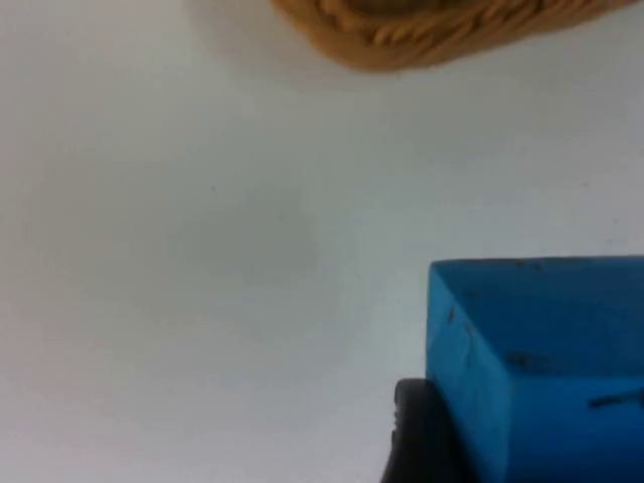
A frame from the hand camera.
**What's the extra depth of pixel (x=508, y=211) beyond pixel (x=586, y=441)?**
0.188 m

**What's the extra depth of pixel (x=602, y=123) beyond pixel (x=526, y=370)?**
0.198 m

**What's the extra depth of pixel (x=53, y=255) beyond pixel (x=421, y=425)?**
0.142 m

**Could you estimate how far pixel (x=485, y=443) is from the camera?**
0.085 m

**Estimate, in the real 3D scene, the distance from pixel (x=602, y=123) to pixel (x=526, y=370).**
0.231 m

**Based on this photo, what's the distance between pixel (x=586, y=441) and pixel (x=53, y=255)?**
0.210 m

